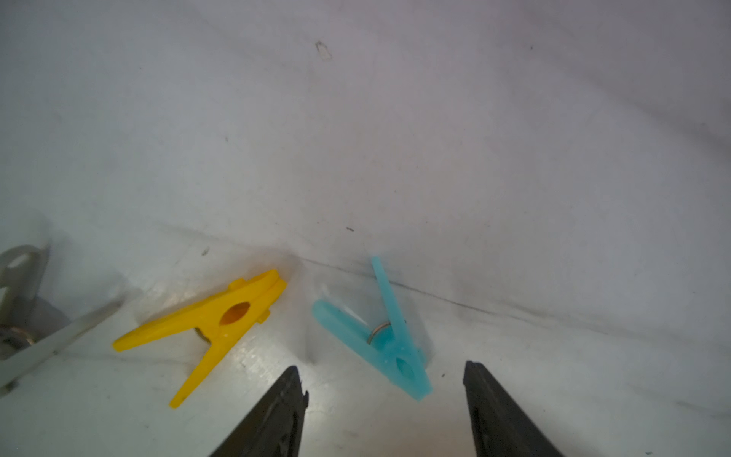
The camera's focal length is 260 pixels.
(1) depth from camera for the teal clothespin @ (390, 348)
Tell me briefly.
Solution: About 103 millimeters from the camera.
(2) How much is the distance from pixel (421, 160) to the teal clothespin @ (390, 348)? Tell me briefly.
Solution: Best guess: 71 millimeters.
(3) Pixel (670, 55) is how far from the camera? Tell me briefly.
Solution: Looks like 106 millimeters.
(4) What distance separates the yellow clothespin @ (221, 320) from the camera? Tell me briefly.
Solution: Roughly 90 millimeters from the viewpoint.
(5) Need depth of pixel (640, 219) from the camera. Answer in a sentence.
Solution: The depth is 116 millimeters.
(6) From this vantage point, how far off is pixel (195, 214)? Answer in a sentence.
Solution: I'd say 92 millimeters.
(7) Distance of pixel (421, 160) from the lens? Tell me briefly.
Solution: Depth: 99 millimeters.
